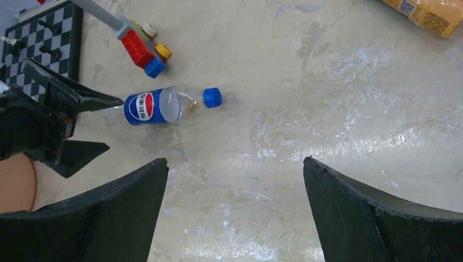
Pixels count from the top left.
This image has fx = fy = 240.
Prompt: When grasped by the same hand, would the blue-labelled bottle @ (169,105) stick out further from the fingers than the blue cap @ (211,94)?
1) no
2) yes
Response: 2) yes

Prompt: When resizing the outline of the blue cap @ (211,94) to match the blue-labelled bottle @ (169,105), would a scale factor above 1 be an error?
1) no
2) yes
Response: 1) no

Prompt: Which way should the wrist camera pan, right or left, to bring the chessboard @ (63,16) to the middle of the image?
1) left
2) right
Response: 1) left

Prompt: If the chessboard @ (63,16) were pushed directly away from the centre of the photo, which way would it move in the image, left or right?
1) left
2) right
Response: 1) left

